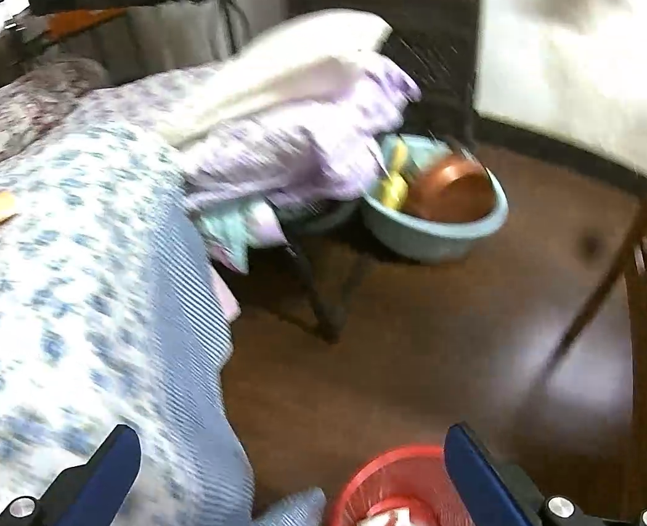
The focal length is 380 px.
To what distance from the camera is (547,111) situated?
1.14 m

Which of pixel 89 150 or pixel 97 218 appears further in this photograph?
pixel 89 150

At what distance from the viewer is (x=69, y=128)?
43.28 inches

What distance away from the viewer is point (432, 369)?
0.69 m

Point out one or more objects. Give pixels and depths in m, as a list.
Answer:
- teal basin (427, 240): 0.791 m

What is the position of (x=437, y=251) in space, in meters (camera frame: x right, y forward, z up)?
(0.255, 0.829, 0.030)

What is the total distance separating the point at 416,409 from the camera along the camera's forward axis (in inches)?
25.08

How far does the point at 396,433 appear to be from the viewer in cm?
60.6

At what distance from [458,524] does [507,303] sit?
0.53 meters

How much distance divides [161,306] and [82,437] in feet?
0.84

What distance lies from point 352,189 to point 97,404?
1.619 feet

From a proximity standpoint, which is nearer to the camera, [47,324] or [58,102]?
[47,324]

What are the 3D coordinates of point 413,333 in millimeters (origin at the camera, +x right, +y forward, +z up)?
(185, 754, -141)

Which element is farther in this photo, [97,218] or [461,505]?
[461,505]

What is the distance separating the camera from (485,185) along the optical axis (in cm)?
79.9

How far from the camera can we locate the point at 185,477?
22.2 cm

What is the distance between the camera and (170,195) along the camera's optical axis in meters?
0.48

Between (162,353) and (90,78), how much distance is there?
5.052ft
